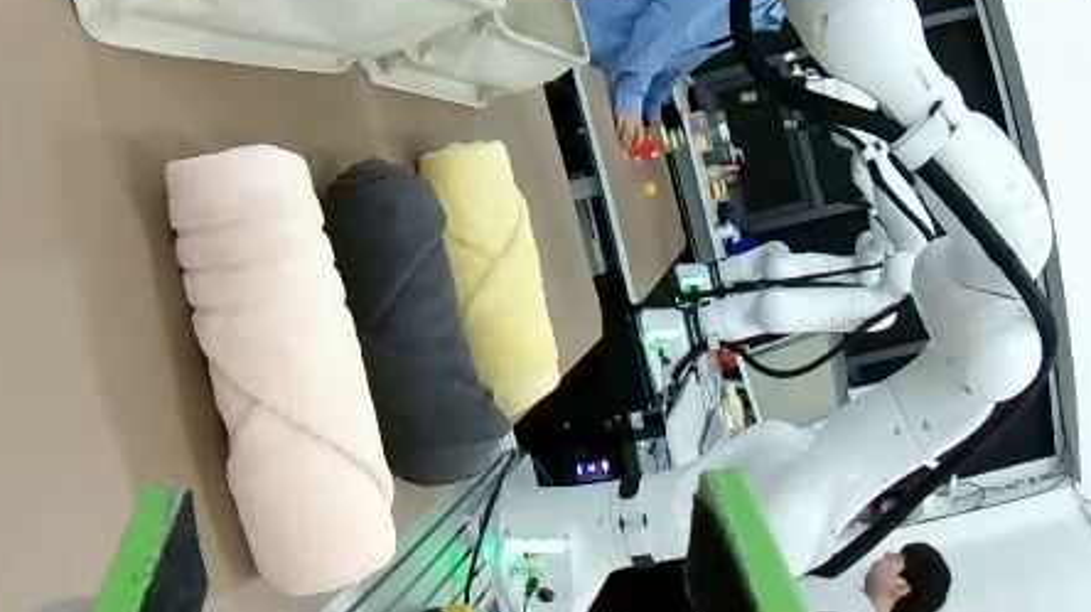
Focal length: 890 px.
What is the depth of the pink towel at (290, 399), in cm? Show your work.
Actual size ≈ 21.2 cm
Endpoints: (229, 150), (336, 587)
Size in the image = sqrt((336 - 229)^2 + (587 - 150)^2) = 450 px
Distance from the camera = focal length * actual size / size in the image = 890 * 21.2 / 450 = 41.9 cm
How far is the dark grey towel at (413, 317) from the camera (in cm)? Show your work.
Actual size ≈ 20.6 cm
Endpoints: (371, 159), (457, 477)
Size in the image = sqrt((457 - 371)^2 + (477 - 159)^2) = 329 px
Distance from the camera = focal length * actual size / size in the image = 890 * 20.6 / 329 = 55.7 cm
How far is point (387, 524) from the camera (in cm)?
43.0
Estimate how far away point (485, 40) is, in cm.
66.2
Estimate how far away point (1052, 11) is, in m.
3.295
